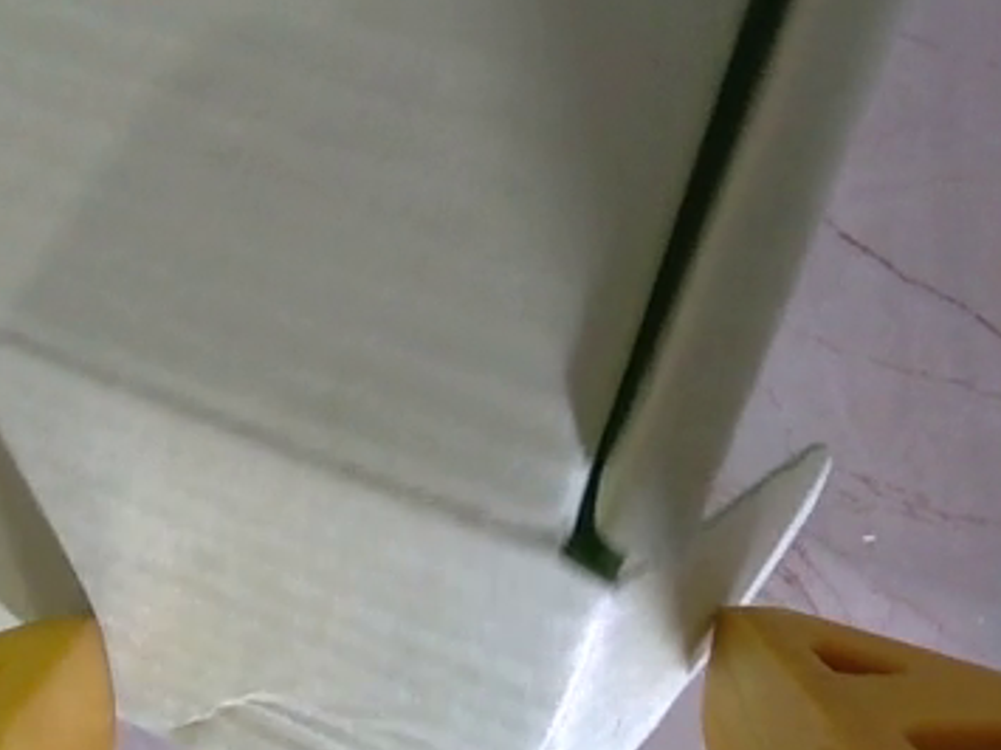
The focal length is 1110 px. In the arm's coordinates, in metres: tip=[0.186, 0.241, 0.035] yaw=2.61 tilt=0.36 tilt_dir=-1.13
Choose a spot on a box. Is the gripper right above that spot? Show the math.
Box: at (128, 49)
Going straight down, the gripper lands at: (405, 675)
Error right in the image ~ -0.014 m
Error up in the image ~ 0.052 m
Image right, in the arm's axes = (cos(yaw), sin(yaw)) = (cos(2.61), sin(2.61)) = (-0.862, 0.507)
Image up, in the arm's axes = (-sin(yaw), cos(yaw)) = (-0.507, -0.862)
Move = error right * image right + error up * image up = -0.014 * (-0.862, 0.507) + 0.052 * (-0.507, -0.862) = (-0.014, -0.052) m
New position = tip + move = (0.186, 0.241) + (-0.014, -0.052) = (0.172, 0.189) m
Length of the move = sqrt((-0.014)**2 + (-0.052)**2) = 0.054 m
Lined up (within 0.02 m)? 0.054 >= 0.02, so no
